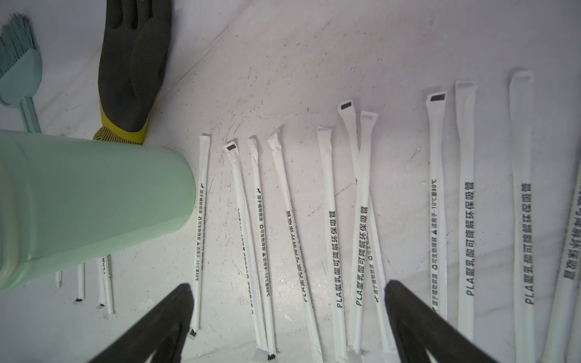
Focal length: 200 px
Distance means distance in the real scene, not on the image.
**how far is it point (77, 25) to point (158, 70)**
20 cm

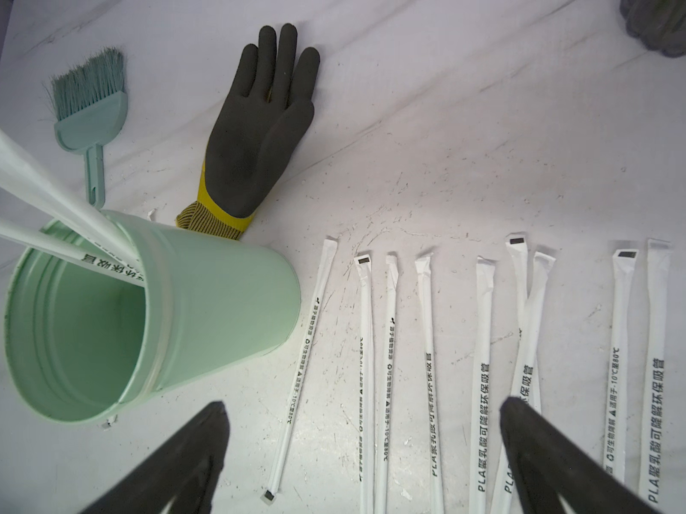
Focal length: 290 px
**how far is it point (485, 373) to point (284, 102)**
30 cm

